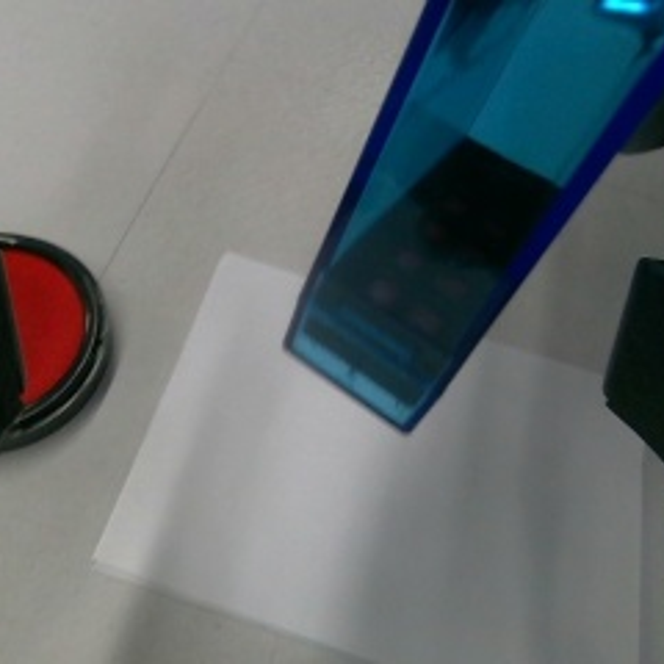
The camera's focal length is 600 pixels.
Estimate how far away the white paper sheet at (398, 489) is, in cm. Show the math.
Actual span ≈ 14.8 cm
Opposite edges: (158, 410), (636, 568)
Apparent span = √((636 - 158)² + (568 - 410)²) = 503 px
Distance = focal length × actual span / apparent span = 600 × 14.8 / 503 = 17.7 cm
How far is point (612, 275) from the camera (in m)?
0.222
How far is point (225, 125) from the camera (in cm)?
23.7
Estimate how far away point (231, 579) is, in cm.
16.3
